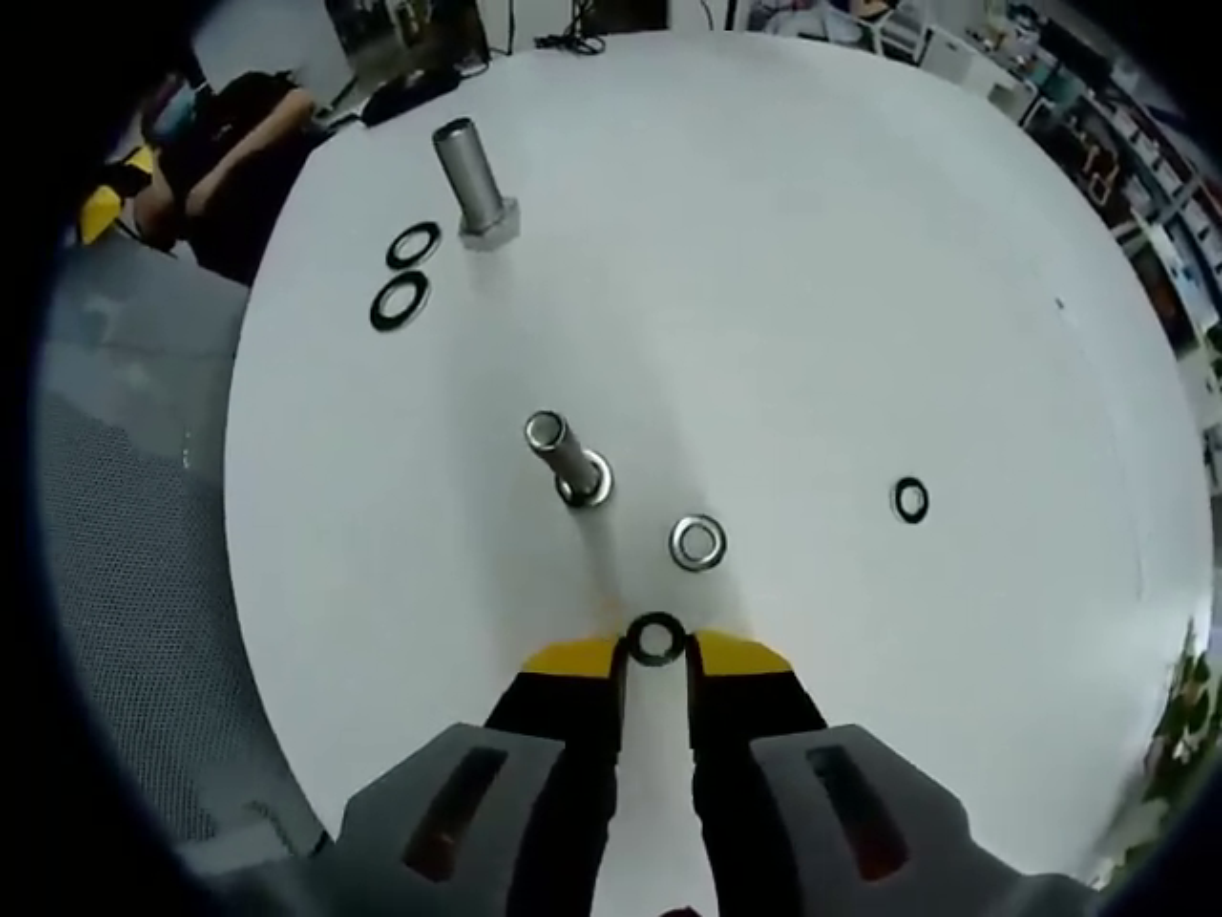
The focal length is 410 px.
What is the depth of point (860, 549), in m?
0.13
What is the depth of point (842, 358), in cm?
15.2
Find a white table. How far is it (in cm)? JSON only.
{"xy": [821, 232], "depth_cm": 17.2}
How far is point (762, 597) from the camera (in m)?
0.13
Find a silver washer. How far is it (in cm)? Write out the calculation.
Pixel: (697, 543)
Edges: (697, 514), (697, 572)
Size in the image = 572 - 514 = 58 px
Real size ≈ 2.0 cm
Depth = focal length * real size / size in the image = 410 * 2.0 / 58 = 14.1 cm
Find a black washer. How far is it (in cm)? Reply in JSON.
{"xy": [655, 639], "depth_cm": 12.7}
